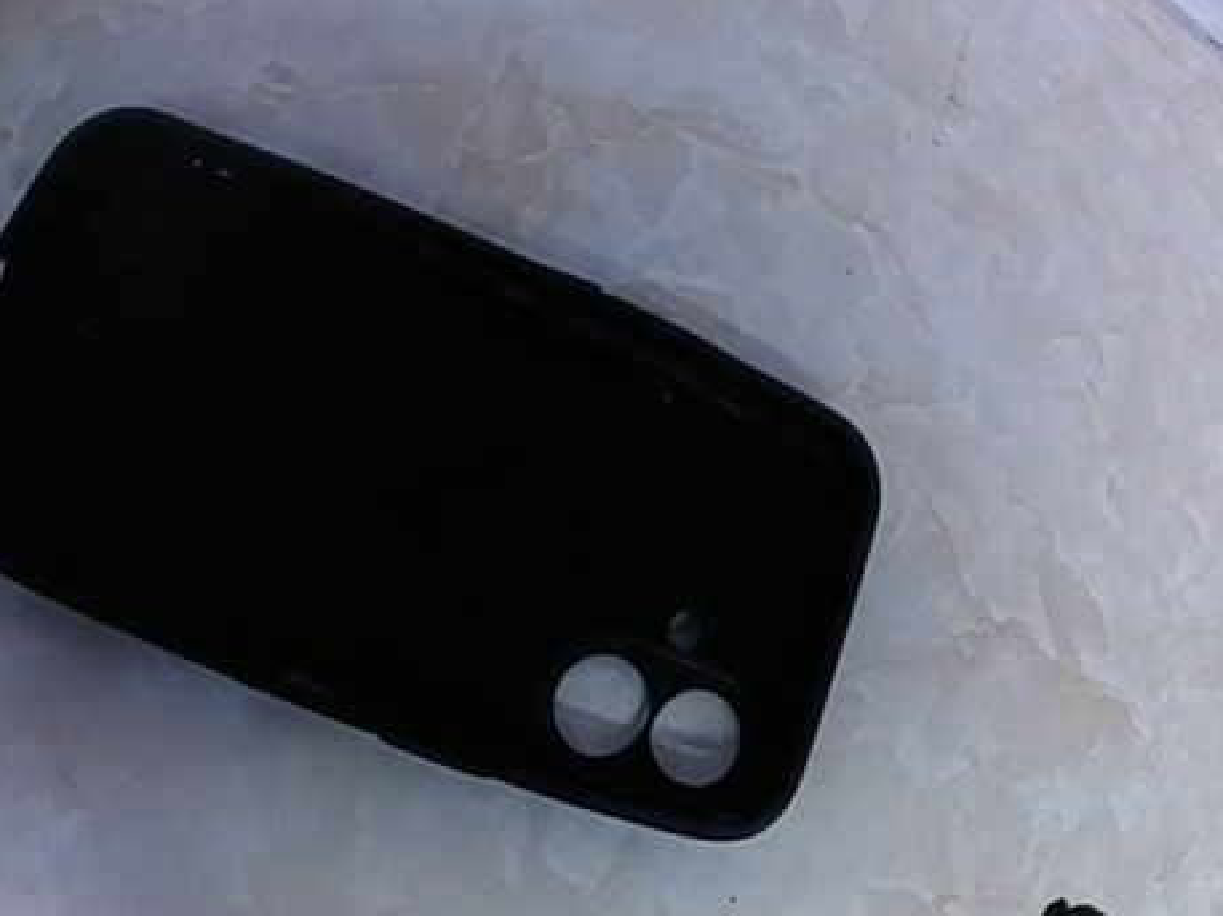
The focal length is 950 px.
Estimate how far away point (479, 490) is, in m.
0.146
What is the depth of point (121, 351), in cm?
12.9
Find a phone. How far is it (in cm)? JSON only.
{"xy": [255, 415], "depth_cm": 13.6}
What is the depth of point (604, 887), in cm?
14.7
